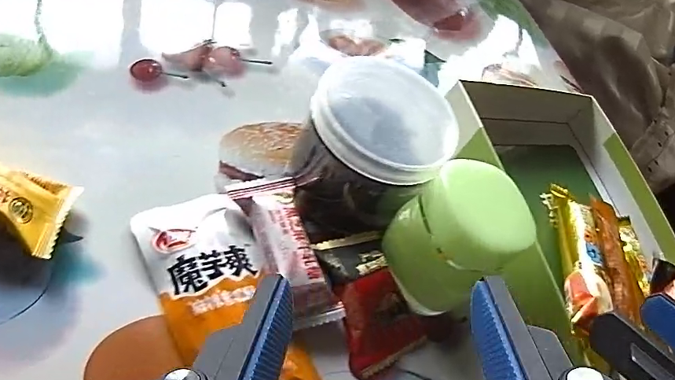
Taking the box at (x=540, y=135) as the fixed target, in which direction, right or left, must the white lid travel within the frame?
right
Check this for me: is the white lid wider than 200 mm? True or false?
False.
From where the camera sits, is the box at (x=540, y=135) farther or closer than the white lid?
farther
